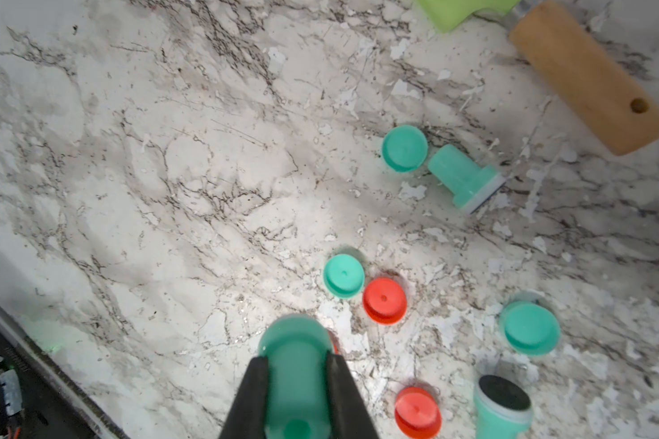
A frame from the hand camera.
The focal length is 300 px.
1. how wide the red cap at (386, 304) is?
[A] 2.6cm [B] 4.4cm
[A]
